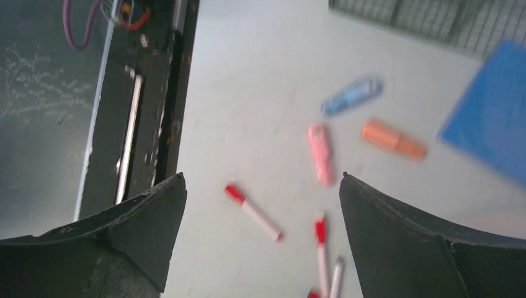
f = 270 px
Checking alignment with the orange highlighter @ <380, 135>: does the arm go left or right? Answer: right
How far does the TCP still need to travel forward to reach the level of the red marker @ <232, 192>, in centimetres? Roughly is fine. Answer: 11 centimetres
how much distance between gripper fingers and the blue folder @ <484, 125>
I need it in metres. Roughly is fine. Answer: 0.35 metres
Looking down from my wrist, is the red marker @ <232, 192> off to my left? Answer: yes
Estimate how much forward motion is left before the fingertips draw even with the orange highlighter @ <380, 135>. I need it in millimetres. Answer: 158 millimetres
